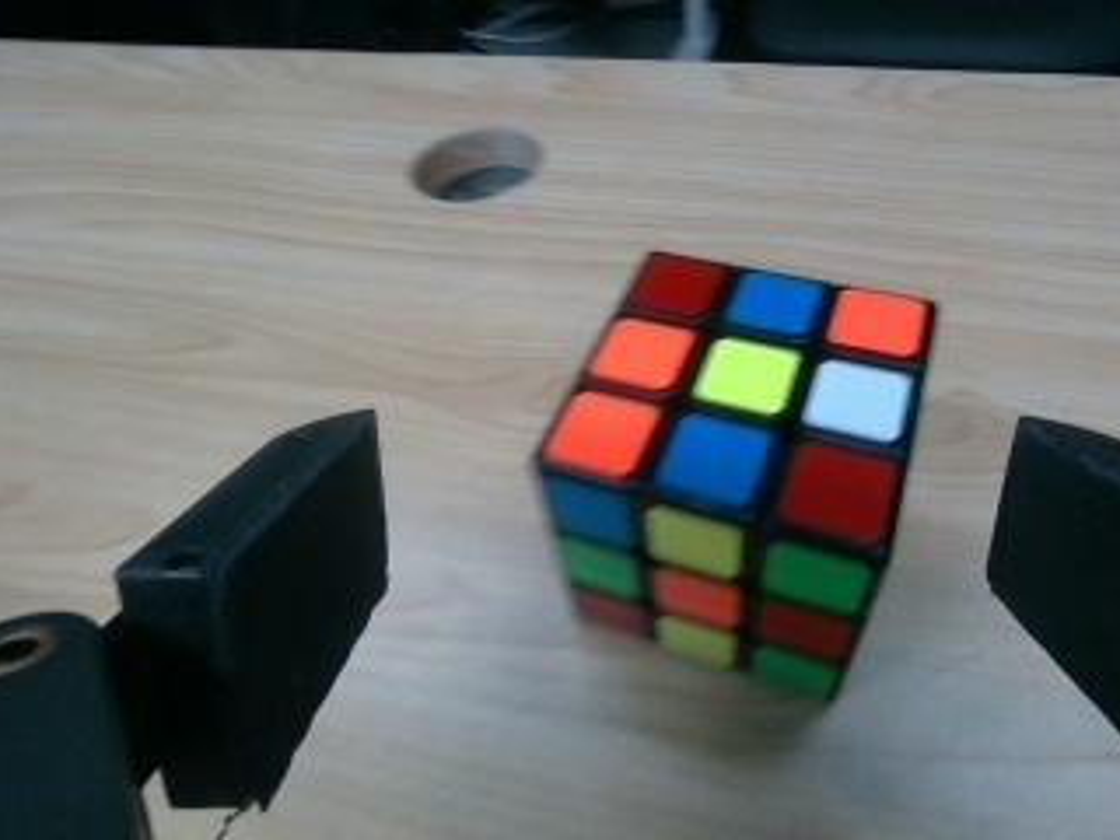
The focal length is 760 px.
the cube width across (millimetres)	54
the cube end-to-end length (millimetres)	76
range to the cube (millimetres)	114
